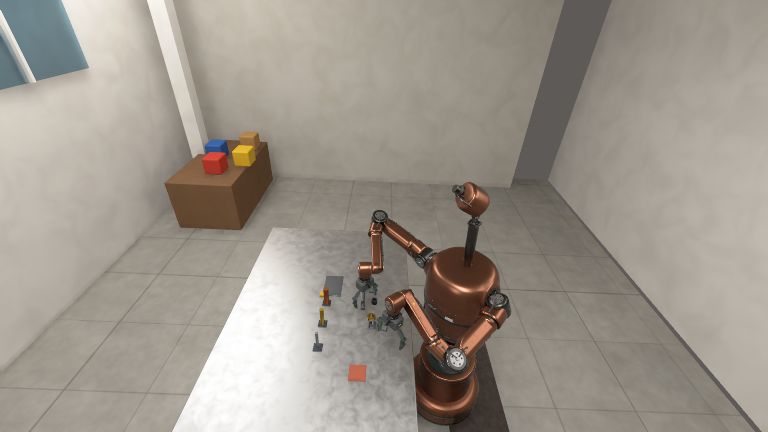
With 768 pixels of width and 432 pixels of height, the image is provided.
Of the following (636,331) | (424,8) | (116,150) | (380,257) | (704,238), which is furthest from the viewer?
(424,8)

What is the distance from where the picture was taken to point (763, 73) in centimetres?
251.0

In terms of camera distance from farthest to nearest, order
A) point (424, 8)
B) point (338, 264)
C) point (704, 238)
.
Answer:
point (424, 8) > point (704, 238) > point (338, 264)

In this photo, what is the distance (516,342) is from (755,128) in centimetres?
246.2

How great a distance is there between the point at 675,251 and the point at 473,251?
2.742m

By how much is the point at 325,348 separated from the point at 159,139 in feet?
12.423

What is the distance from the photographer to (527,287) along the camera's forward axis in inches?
138.59

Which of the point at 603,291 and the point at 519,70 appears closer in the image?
the point at 603,291

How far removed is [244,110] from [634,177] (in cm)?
498.4

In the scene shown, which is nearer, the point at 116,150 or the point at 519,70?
the point at 116,150

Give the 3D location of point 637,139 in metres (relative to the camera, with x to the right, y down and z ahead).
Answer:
(2.813, -0.849, 3.720)

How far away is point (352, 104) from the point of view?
4.675 metres

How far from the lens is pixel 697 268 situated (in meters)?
2.955

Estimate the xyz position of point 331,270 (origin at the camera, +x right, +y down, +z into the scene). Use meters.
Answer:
(-0.372, 0.386, 2.374)

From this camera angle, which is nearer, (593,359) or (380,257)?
(380,257)

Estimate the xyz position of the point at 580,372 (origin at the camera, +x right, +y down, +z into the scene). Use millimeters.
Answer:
(1604, 1277, 2737)

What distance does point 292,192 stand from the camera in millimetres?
4928

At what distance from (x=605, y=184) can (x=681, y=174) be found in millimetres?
1059

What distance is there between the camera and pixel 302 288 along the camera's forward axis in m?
2.219

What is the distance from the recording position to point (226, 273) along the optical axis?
11.435ft

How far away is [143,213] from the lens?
3.953 metres

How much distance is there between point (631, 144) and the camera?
3806 millimetres

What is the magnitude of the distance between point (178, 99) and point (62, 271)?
2.208 meters
